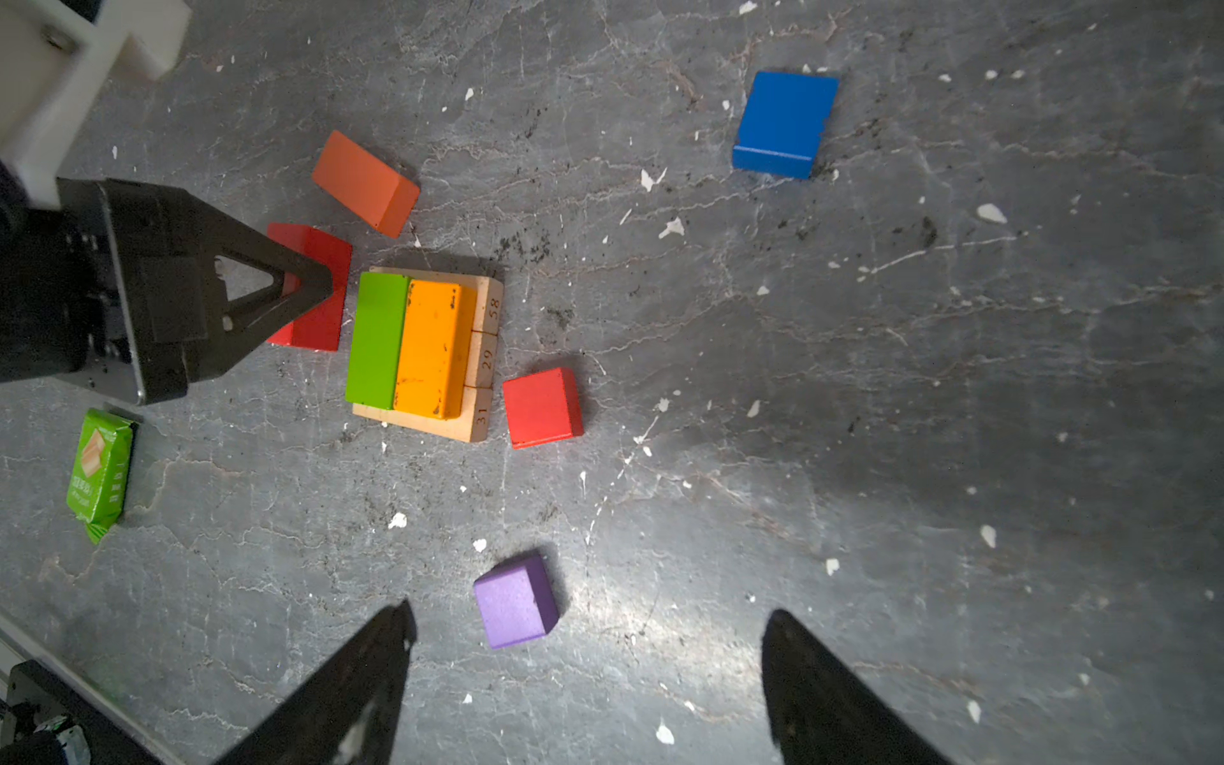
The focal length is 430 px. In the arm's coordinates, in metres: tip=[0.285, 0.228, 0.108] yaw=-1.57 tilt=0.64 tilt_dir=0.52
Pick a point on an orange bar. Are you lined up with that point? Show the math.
Orange bar: at (430, 347)
Going straight down, the gripper lands at: (659, 524)
Offset right in the image ≈ -0.097 m
Offset up in the image ≈ 0.073 m
Image right, in the arm's axes = (cos(yaw), sin(yaw)) = (cos(-1.57), sin(-1.57)) = (0.001, -1.000)
Image up, in the arm's axes = (-sin(yaw), cos(yaw)) = (1.000, 0.001)
Move = offset right × image right + offset up × image up = -0.097 × (0.001, -1.000) + 0.073 × (1.000, 0.001) = (0.073, 0.097) m
Target = tip + move = (0.285, 0.228) + (0.073, 0.097) = (0.358, 0.325) m
Distance to move = √(0.073² + 0.097²) = 0.121 m
Lined up (within 0.02 m)? 0.121 ≥ 0.02, so no
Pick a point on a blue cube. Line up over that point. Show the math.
Blue cube: at (785, 122)
Going straight down, the gripper lands at: (659, 524)
Offset right in the image ≈ 0.053 m
Offset up in the image ≈ 0.147 m
Image right, in the arm's axes = (cos(yaw), sin(yaw)) = (cos(-1.57), sin(-1.57)) = (0.001, -1.000)
Image up, in the arm's axes = (-sin(yaw), cos(yaw)) = (1.000, 0.001)
Move = offset right × image right + offset up × image up = 0.053 × (0.001, -1.000) + 0.147 × (1.000, 0.001) = (0.147, -0.053) m
Target = tip + move = (0.285, 0.228) + (0.147, -0.053) = (0.432, 0.175) m
Distance to move = √(0.147² + (-0.053)²) = 0.156 m
Lined up before the move (within 0.02 m)? 0.156 ≥ 0.02, so no
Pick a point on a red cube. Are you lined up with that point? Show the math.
Red cube: at (540, 406)
Going straight down, the gripper lands at: (659, 524)
Offset right in the image ≈ -0.049 m
Offset up in the image ≈ 0.048 m
Image right, in the arm's axes = (cos(yaw), sin(yaw)) = (cos(-1.57), sin(-1.57)) = (0.001, -1.000)
Image up, in the arm's axes = (-sin(yaw), cos(yaw)) = (1.000, 0.001)
Move = offset right × image right + offset up × image up = -0.049 × (0.001, -1.000) + 0.048 × (1.000, 0.001) = (0.048, 0.049) m
Target = tip + move = (0.285, 0.228) + (0.048, 0.049) = (0.333, 0.277) m
Distance to move = √(0.048² + 0.049²) = 0.069 m
Lined up (within 0.02 m)? 0.069 ≥ 0.02, so no
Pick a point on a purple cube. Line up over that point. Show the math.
Purple cube: at (516, 600)
Going straight down, the gripper lands at: (659, 524)
Offset right in the image ≈ -0.062 m
Offset up in the image ≈ -0.032 m
Image right, in the arm's axes = (cos(yaw), sin(yaw)) = (cos(-1.57), sin(-1.57)) = (0.001, -1.000)
Image up, in the arm's axes = (-sin(yaw), cos(yaw)) = (1.000, 0.001)
Move = offset right × image right + offset up × image up = -0.062 × (0.001, -1.000) + (-0.032) × (1.000, 0.001) = (-0.032, 0.062) m
Target = tip + move = (0.285, 0.228) + (-0.032, 0.062) = (0.253, 0.290) m
Distance to move = √((-0.032)² + 0.062²) = 0.070 m
Lined up before the move (within 0.02 m)? 0.070 ≥ 0.02, so no
